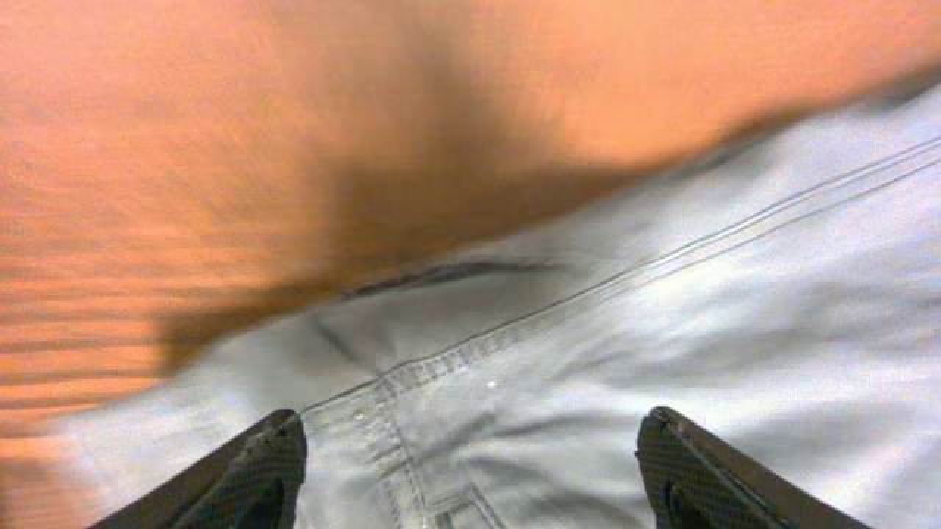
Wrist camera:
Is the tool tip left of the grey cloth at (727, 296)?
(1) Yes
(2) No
1
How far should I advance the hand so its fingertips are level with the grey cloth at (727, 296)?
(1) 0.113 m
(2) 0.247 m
1
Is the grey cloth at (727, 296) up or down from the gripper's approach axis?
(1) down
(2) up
1
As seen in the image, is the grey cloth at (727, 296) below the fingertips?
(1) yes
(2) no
2
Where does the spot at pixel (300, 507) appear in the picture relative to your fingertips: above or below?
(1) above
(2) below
2
